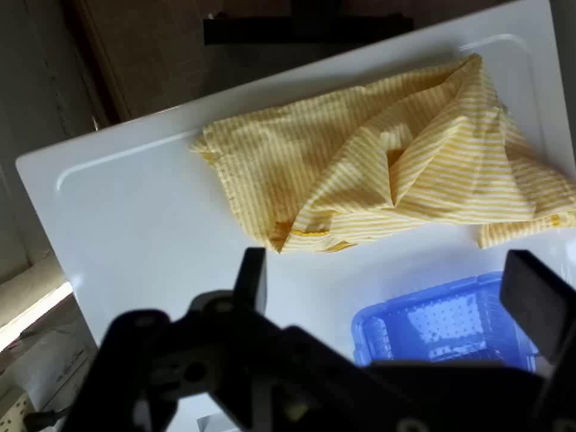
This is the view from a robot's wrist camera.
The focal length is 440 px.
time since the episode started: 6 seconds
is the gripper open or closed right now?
it's open
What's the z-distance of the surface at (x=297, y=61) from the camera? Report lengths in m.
1.454 metres
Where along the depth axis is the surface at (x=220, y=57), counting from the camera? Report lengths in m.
1.467 metres
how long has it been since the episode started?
6 seconds
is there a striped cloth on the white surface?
yes, a striped cloth is lying on the white surface.
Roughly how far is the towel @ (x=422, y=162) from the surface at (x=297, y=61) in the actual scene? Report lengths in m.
1.037 metres
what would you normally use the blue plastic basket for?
it's normally used for holding or storing small items.
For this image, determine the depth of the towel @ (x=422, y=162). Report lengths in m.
0.527 metres
